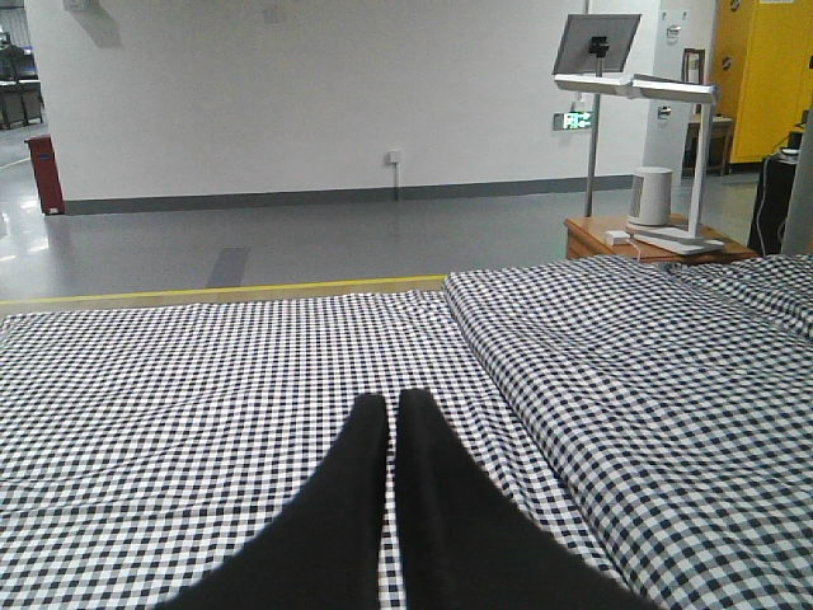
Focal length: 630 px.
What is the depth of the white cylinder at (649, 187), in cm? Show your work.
Actual size ≈ 18.1 cm
Opposite edges: (648, 225), (651, 167)
Apparent size = sqrt((651 - 648)^2 + (225 - 167)^2) = 58 px
Depth = focal length * actual size / apparent size = 630 * 18.1 / 58 = 196.6 cm
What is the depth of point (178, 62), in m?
4.27
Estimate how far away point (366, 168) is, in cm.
467.4
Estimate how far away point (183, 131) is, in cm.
444.6
